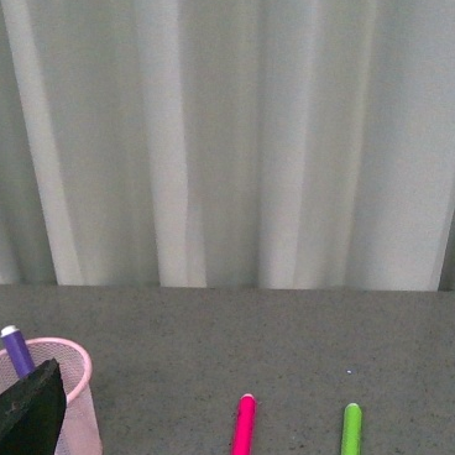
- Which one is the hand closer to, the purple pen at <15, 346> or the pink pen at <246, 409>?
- the purple pen
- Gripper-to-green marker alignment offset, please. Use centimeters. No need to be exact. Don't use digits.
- right by ten centimetres, down by twenty-seven centimetres
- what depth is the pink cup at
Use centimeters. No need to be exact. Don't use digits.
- thirty-seven centimetres
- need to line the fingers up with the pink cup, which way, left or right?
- left
